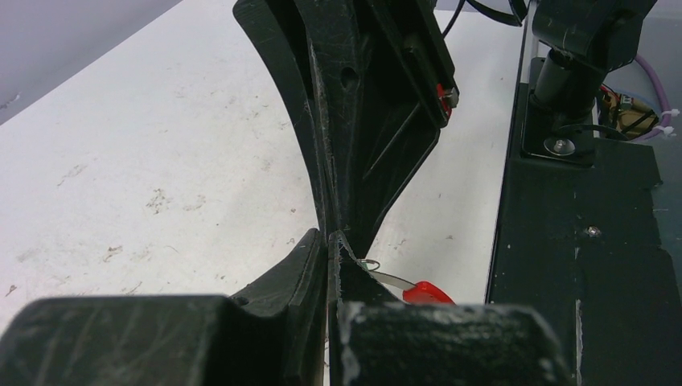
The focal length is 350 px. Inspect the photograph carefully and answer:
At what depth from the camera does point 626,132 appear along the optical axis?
1.278 ft

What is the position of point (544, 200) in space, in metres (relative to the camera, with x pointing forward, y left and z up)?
(0.338, -0.201, -0.003)

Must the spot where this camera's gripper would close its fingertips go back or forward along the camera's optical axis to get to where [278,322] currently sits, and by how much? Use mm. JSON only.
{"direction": "back", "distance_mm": 100}

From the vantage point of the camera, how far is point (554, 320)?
0.877 ft

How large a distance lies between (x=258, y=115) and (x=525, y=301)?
0.376 metres

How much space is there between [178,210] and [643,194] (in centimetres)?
47.0

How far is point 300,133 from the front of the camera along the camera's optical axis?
0.531 feet

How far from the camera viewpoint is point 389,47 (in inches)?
5.58

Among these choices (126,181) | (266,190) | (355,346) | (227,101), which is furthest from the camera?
(227,101)

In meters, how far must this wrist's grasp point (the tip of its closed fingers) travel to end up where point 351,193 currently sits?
0.021

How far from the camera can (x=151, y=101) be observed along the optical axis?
51.7 cm

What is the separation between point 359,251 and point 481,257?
0.192 m

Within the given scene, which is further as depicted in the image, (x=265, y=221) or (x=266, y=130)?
(x=266, y=130)

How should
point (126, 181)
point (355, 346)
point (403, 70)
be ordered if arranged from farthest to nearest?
1. point (126, 181)
2. point (403, 70)
3. point (355, 346)

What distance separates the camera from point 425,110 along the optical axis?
0.166 metres

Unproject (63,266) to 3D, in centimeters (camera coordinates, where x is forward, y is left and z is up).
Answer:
(34.4, 27.6, -6.9)

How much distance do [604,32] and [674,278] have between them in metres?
0.216

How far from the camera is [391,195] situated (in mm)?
169

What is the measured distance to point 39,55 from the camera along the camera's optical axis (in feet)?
1.890

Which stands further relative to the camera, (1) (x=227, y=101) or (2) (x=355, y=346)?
(1) (x=227, y=101)

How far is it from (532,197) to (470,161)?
7.2cm

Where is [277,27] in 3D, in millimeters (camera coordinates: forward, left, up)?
(143, 26, 70)

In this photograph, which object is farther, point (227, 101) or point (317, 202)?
point (227, 101)

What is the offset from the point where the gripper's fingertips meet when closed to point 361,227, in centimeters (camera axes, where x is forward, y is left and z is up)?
(0.5, -1.5, 0.3)

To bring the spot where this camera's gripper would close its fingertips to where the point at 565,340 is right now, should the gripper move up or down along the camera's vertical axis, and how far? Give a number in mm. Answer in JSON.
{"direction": "down", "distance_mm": 90}

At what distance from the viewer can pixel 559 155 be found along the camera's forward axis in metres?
0.364

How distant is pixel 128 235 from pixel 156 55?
39.8cm
